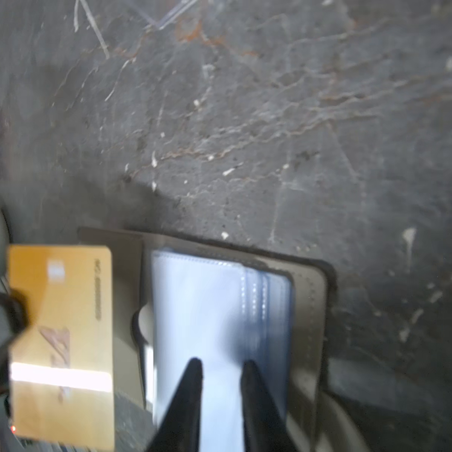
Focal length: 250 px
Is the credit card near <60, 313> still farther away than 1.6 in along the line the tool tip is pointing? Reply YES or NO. NO
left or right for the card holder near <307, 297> Right
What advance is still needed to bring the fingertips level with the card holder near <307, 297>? Approximately 8 mm
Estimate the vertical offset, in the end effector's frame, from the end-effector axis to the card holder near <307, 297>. Up: 27 mm
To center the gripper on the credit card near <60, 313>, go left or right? Left
